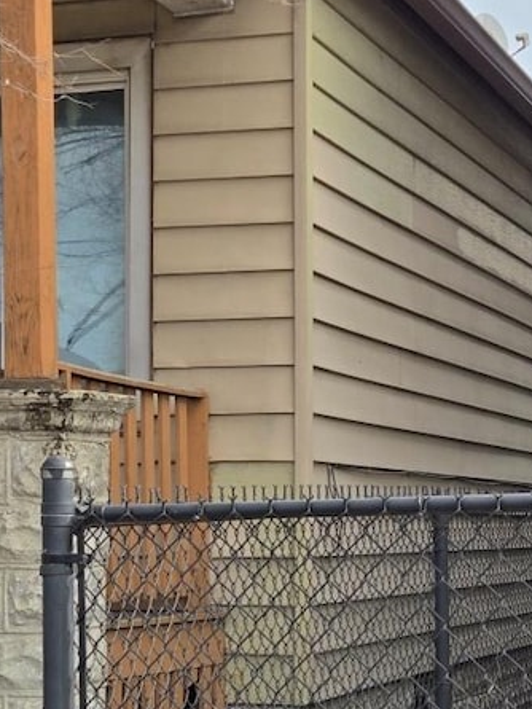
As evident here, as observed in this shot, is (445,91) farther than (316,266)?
Yes

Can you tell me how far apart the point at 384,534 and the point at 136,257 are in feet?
5.91

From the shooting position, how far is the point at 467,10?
7.81 metres

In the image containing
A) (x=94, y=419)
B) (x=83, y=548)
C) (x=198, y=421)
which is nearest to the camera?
(x=83, y=548)

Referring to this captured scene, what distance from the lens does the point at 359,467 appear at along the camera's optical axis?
6763 millimetres

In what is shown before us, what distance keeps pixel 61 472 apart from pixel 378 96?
4636 millimetres

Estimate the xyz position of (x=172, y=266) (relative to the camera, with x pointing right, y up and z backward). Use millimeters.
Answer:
(-414, 389, -6425)

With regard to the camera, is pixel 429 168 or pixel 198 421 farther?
pixel 429 168

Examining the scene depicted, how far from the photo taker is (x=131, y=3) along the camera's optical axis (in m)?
6.63

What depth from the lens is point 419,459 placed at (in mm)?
7680

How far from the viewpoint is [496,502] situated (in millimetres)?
2667

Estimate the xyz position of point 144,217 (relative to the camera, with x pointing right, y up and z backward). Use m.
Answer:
(-0.55, 0.62, -6.54)

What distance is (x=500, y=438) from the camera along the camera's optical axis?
30.2 ft

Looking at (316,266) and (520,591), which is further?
(520,591)

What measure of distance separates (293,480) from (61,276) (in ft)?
5.17

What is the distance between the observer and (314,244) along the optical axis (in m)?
6.32

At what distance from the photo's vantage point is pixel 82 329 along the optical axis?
673 cm

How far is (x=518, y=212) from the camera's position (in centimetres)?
972

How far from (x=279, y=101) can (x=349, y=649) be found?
2.39 metres

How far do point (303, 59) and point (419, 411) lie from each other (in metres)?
2.22

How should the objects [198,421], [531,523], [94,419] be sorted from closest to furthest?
1. [94,419]
2. [198,421]
3. [531,523]

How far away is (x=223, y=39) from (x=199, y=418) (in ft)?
5.58

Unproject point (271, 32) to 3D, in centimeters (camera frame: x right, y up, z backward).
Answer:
(3, 142, -639)
